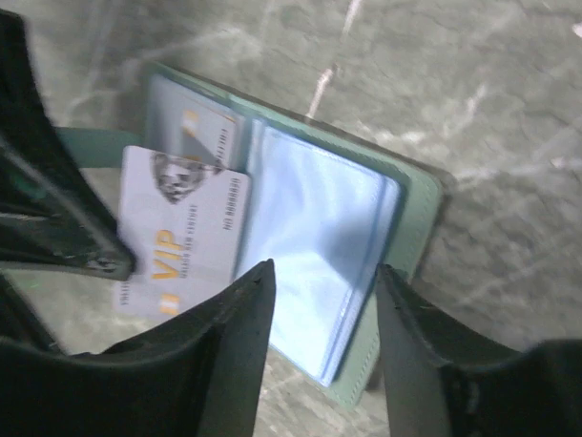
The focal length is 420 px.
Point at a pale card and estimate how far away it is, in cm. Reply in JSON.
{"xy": [184, 197], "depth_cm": 18.3}
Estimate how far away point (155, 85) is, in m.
0.196
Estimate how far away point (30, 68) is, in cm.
18.1
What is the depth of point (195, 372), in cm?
6.5
